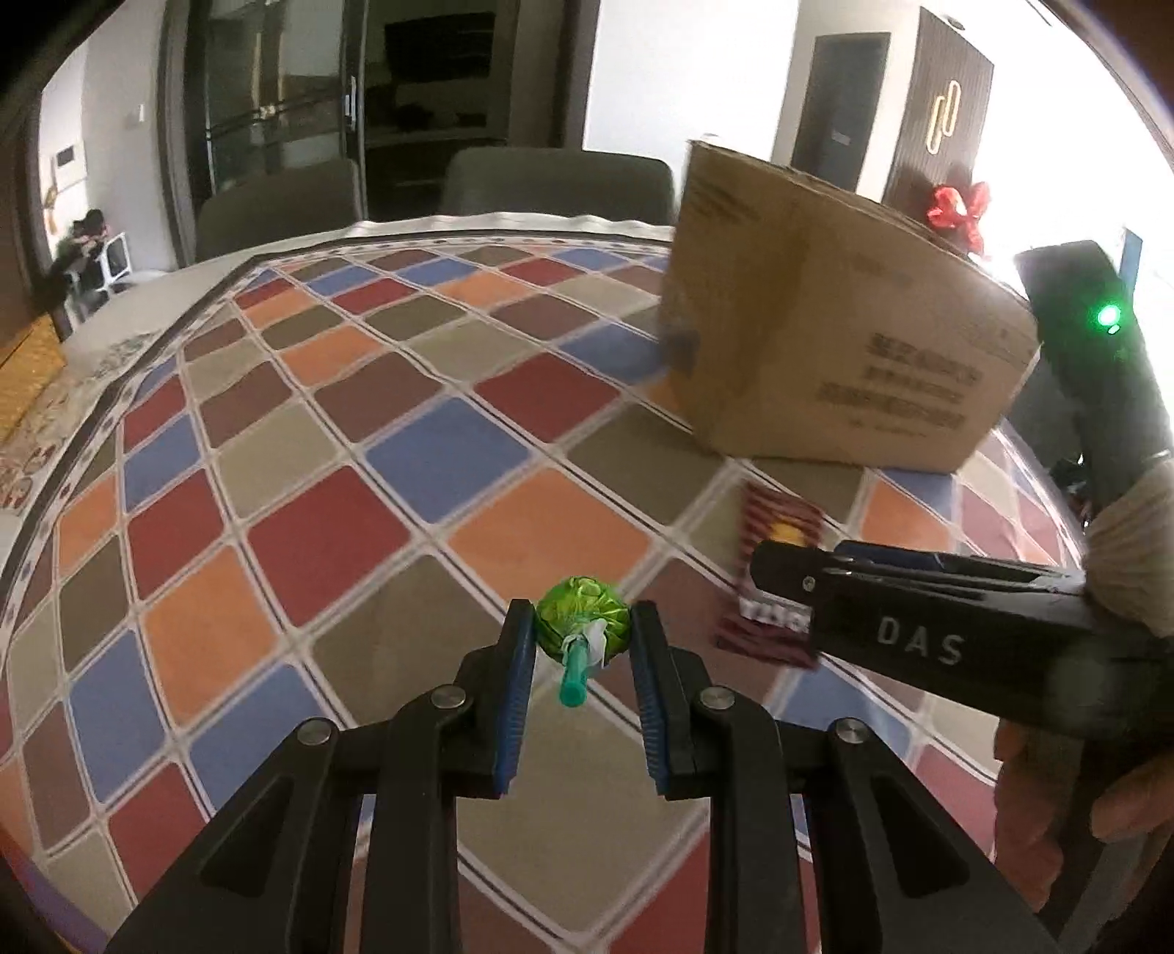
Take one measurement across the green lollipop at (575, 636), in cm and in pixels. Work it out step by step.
Physical size ≈ 2.3 cm
Edges: (536, 605), (607, 662)
Size in the image = √((607 − 536)² + (662 − 605)²) = 91 px
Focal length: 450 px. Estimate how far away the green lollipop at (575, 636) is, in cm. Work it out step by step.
Distance from the camera = focal length × physical size / size in the image = 450 × 2.3 / 91 = 11.4 cm
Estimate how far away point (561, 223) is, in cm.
54.8
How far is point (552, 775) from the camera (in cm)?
12.8
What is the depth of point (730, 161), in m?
0.165
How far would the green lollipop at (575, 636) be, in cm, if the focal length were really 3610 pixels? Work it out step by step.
Distance from the camera = focal length × physical size / size in the image = 3610 × 2.3 / 91 = 91.2 cm
